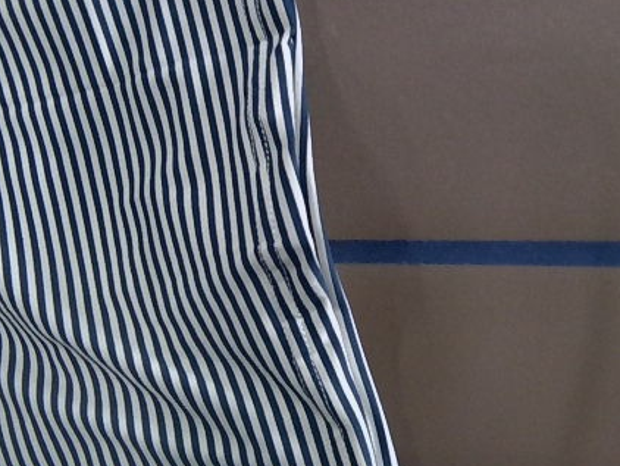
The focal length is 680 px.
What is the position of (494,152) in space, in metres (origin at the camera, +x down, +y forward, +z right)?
(-0.032, 0.271, 0.072)

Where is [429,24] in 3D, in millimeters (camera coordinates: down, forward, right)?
(-83, 274, 47)

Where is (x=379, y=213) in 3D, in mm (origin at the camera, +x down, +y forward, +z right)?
(-8, 276, 28)

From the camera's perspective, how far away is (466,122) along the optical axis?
0.893 feet

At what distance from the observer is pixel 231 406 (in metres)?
0.266

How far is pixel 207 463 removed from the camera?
0.269 m

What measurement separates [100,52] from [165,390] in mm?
141

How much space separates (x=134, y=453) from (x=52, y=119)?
143mm

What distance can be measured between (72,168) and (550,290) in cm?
20.0

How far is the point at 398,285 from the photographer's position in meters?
0.274

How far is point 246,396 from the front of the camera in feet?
0.870

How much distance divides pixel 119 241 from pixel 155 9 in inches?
3.76

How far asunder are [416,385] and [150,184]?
13.5cm

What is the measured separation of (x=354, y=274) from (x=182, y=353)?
7.6 cm

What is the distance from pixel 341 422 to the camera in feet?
0.852

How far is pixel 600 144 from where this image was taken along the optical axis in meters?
0.265

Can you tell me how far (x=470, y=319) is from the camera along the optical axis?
0.271m

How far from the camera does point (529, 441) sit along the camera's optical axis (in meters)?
0.268
